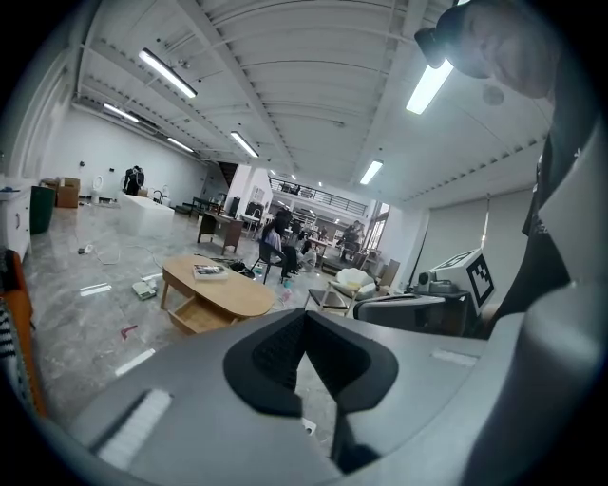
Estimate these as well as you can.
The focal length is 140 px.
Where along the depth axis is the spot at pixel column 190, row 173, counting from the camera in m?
4.63 m
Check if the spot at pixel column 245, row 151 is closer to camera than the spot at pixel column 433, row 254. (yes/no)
No
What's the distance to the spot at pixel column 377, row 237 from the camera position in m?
5.04 m
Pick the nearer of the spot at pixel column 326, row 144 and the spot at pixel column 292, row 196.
The spot at pixel column 326, row 144
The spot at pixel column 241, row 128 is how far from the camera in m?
2.85 m
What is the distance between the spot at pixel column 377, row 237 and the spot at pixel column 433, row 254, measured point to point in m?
2.50 m
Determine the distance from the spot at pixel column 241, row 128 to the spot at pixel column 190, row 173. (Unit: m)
3.54 m
